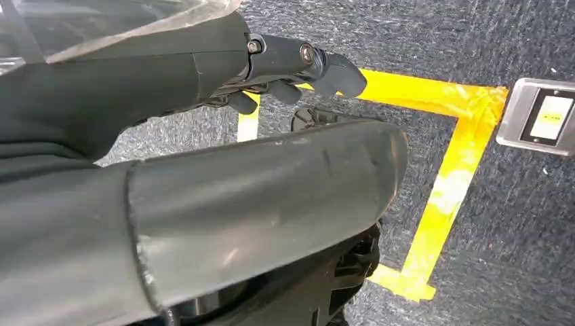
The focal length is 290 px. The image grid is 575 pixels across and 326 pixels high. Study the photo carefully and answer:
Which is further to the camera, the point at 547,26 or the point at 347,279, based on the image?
the point at 547,26

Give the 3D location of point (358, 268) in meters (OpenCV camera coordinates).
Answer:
(0.063, 0.100, 0.279)

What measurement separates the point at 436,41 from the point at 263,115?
44.0 cm

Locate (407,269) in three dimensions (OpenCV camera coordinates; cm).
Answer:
(29.0, 26.5, 72.7)

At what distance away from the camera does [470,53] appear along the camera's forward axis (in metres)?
0.537

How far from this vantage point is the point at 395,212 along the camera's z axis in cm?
70.1

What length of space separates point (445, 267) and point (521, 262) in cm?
14.7

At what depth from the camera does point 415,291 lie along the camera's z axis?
2.412 ft

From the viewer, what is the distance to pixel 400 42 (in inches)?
22.87

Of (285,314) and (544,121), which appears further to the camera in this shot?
(544,121)

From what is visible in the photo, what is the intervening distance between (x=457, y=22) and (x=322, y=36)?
265 millimetres

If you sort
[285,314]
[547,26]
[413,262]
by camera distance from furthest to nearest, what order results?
[413,262] → [547,26] → [285,314]

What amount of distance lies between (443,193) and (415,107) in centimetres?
19.7

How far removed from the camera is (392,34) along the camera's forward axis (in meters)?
0.583

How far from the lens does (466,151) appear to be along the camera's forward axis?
1.930ft

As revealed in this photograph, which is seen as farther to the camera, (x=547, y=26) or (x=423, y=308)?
(x=423, y=308)

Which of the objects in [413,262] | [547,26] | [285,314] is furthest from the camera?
[413,262]

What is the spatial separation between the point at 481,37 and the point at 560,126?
0.700ft

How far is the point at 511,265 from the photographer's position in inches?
24.30

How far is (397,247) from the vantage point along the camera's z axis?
723 millimetres

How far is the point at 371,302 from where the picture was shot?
80.6 centimetres

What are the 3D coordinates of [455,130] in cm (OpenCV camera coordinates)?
(33.2, -6.9, 58.6)
